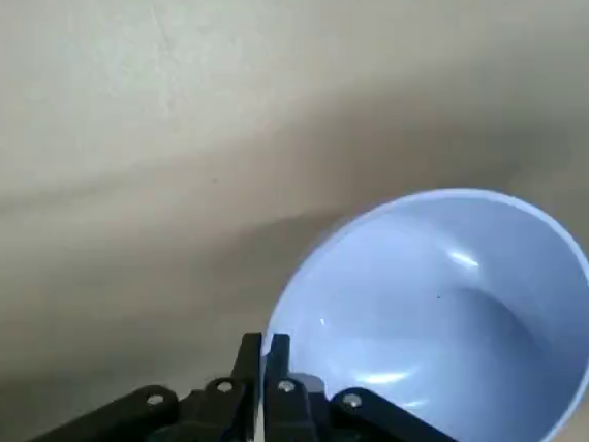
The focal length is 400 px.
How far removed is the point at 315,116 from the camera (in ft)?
0.71

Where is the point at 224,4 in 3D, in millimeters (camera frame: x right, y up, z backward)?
(-36, 112, -206)

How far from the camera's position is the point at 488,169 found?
0.708 ft

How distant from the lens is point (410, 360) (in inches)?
7.18

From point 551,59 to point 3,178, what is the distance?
319 millimetres

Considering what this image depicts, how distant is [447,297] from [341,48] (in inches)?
5.25

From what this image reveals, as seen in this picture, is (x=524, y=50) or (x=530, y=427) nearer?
(x=530, y=427)

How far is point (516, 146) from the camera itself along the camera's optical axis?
0.21 m

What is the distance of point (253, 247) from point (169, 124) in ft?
0.28

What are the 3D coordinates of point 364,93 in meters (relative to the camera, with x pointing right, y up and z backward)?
(0.037, 0.067, -0.212)

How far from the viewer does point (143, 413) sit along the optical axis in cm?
9.6

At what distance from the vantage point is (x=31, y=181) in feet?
0.82

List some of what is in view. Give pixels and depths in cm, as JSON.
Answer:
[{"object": "bowl", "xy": [442, 313], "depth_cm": 17.7}]

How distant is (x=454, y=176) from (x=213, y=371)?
201mm

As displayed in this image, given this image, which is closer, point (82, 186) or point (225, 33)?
point (225, 33)

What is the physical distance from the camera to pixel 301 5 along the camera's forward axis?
0.20 m

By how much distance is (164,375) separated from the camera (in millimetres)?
282

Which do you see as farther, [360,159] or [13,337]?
[13,337]
